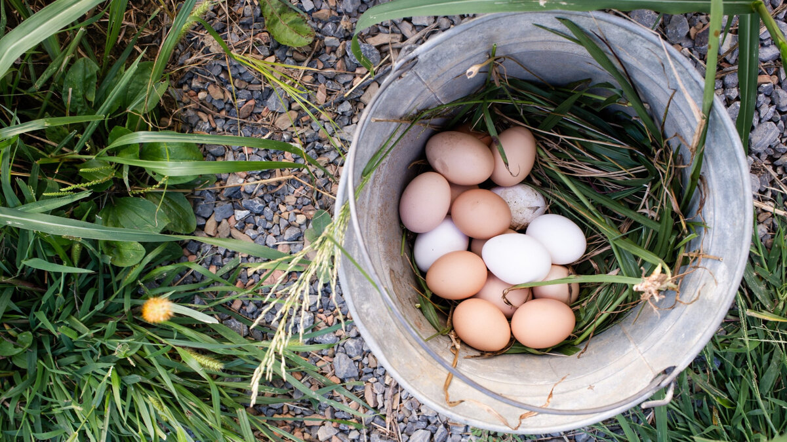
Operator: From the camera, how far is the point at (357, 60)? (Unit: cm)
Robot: It's roughly 63.1 cm from the lens.
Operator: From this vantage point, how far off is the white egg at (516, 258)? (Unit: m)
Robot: I'd say 0.575 m.
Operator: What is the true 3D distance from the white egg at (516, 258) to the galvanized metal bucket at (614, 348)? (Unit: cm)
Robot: My estimate is 10.8 cm.
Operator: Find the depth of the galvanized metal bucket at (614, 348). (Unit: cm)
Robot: Around 57.3 cm.
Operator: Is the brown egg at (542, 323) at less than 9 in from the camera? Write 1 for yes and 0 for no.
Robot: 0
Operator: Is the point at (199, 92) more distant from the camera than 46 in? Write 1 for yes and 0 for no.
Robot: 0
